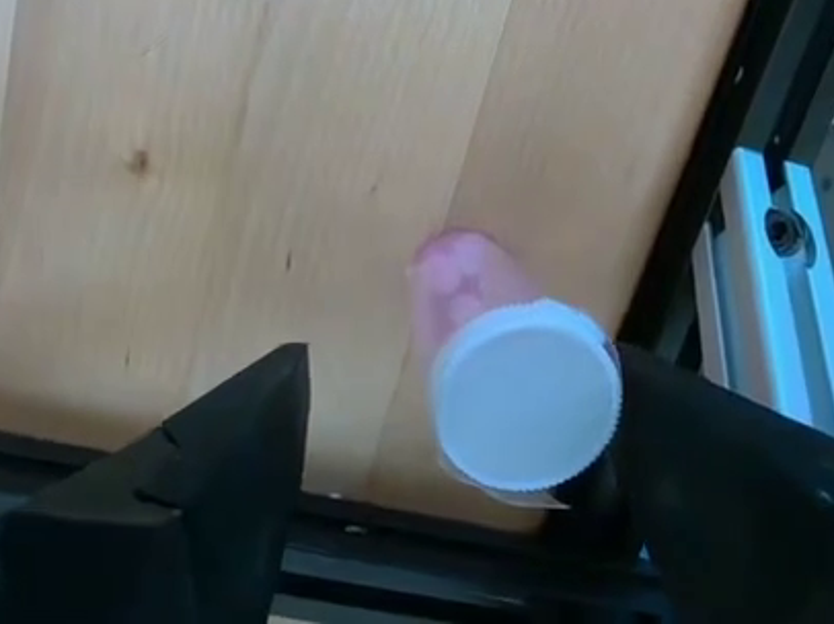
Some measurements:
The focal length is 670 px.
Operator: vertical gripper-frame offset to the white cap (inches)?
Robot: 0.4 inches up
Operator: Relative to the gripper, how far over to the left or right is the white cap (inches)?
Robot: 0.4 inches right
